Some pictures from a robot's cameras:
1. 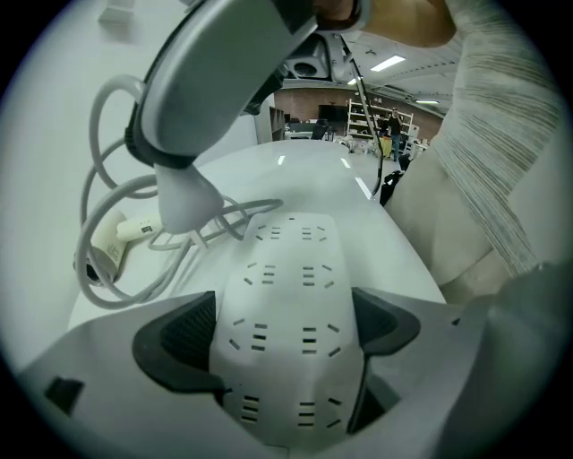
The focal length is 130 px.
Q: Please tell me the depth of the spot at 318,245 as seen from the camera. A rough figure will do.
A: ~108mm
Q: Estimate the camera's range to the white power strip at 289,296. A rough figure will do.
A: ~84mm
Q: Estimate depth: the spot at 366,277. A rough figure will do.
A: ~114mm
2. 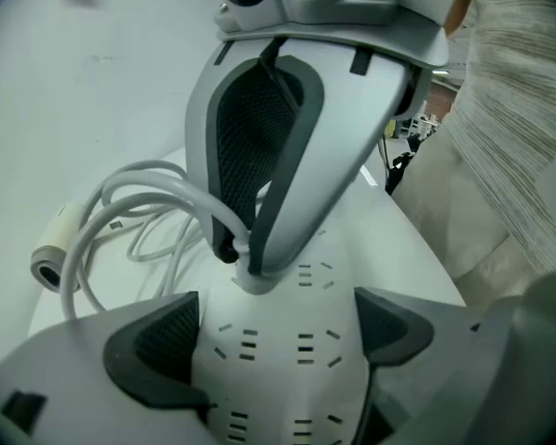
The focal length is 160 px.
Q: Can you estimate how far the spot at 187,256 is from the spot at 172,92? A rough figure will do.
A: ~604mm
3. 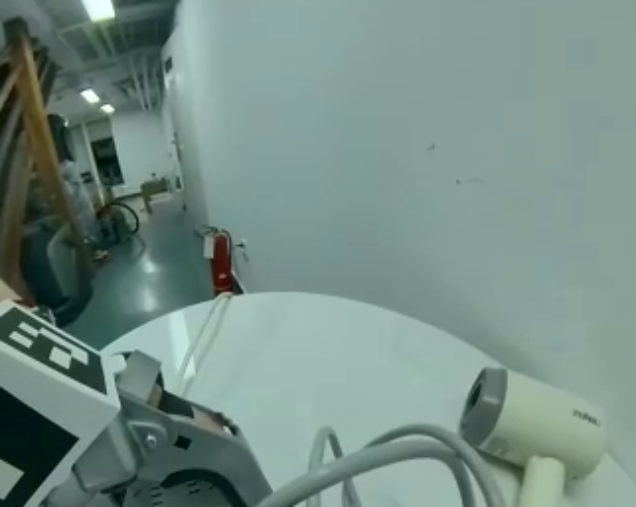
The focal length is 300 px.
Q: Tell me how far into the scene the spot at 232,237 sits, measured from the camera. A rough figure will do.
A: ~1974mm
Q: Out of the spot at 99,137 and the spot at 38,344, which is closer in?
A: The spot at 38,344
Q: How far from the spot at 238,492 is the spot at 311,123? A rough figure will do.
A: ~840mm
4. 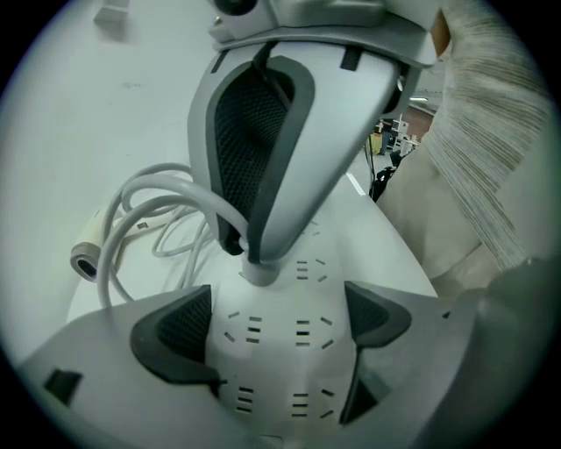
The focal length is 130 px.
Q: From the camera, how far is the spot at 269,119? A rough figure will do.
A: ~84mm
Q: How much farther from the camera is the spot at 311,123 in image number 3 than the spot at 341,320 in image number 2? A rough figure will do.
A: 754mm
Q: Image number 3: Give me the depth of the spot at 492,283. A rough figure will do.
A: ~387mm
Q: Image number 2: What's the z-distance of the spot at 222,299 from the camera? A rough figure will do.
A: ~69mm
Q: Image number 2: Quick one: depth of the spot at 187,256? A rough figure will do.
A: ~138mm
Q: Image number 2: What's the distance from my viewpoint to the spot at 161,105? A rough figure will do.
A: ~355mm
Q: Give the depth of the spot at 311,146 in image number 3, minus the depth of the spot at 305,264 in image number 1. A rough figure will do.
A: 737mm
